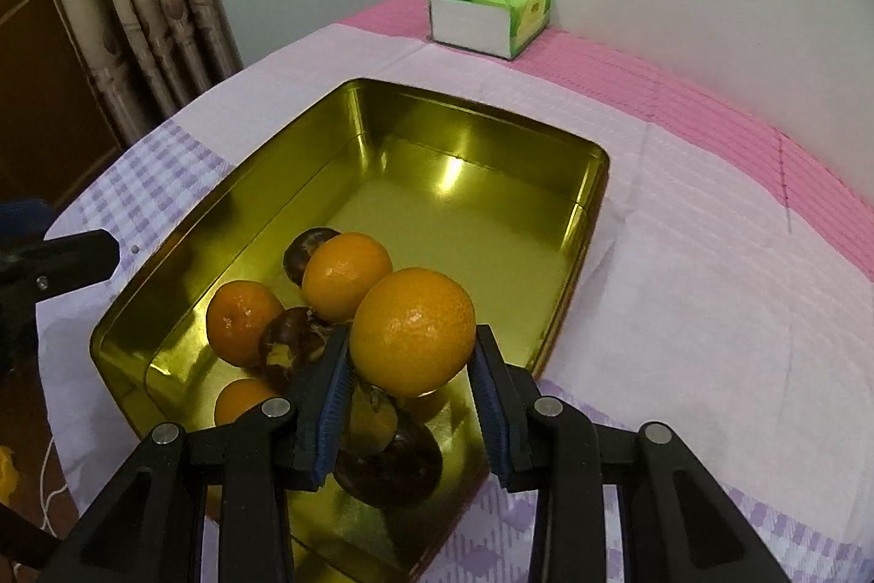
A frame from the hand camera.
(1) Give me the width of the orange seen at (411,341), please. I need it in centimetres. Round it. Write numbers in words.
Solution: three centimetres
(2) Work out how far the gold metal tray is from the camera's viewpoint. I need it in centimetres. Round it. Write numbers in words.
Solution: twenty-three centimetres
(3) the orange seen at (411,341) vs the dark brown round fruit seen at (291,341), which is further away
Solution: the dark brown round fruit
